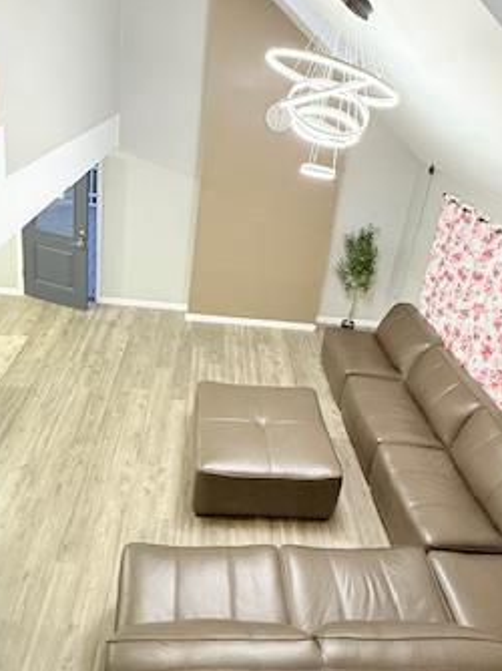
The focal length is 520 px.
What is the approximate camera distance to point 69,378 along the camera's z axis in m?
4.69

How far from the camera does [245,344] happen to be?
224 inches

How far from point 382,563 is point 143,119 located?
14.2ft

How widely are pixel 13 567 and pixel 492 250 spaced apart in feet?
12.5

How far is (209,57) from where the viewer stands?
4660 millimetres

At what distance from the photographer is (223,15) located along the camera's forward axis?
4.48m

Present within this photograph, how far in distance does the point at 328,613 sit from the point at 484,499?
4.20ft

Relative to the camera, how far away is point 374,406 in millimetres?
4129

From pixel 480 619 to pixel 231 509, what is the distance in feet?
4.86

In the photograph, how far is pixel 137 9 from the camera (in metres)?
4.48

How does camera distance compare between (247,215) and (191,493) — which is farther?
(247,215)

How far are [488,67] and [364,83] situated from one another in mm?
464

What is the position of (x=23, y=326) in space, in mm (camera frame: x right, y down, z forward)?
(-2355, -137, 5332)

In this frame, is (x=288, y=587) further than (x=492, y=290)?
No

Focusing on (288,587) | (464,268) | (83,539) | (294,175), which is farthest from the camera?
(294,175)

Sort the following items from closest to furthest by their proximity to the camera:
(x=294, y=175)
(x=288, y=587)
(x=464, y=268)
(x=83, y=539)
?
(x=288, y=587) → (x=83, y=539) → (x=464, y=268) → (x=294, y=175)

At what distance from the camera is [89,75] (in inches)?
147

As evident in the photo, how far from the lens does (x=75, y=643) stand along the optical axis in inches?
112

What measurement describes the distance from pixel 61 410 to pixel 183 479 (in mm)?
1209

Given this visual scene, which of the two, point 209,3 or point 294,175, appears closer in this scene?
point 209,3

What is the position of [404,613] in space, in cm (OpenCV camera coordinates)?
(72, 128, 275)

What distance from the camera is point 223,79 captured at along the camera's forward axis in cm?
477

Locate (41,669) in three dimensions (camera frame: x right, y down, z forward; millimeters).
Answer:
(-1006, 1545, 2729)
